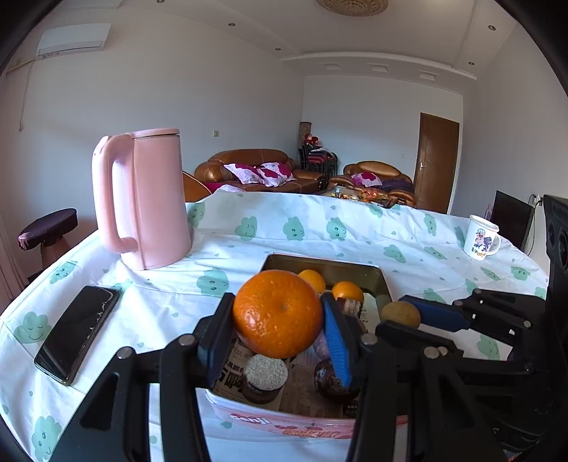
### Which is nearer in depth, the spot at pixel x=250, y=381 or the spot at pixel x=312, y=192?
the spot at pixel x=250, y=381

### Is distance camera to the spot at pixel x=401, y=325 smaller than 27 cm?
yes

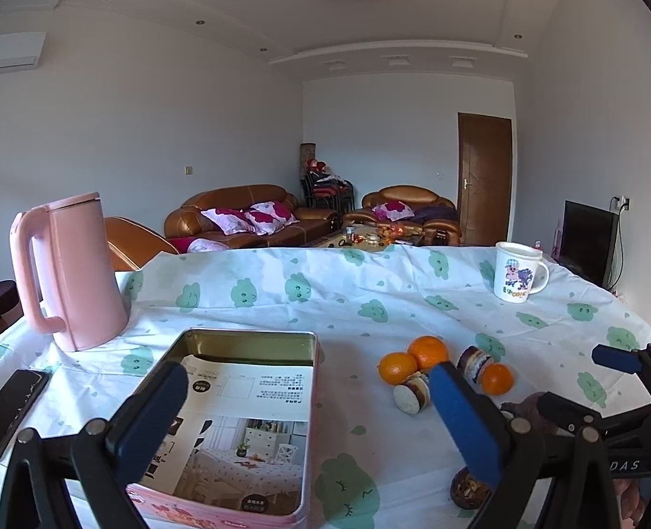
### Which is nearer in depth, the spot at pixel x=344, y=270 or the spot at pixel x=406, y=467?
the spot at pixel x=406, y=467

### Is distance camera to the spot at pixel x=472, y=152 smaller than 490 cm?
yes

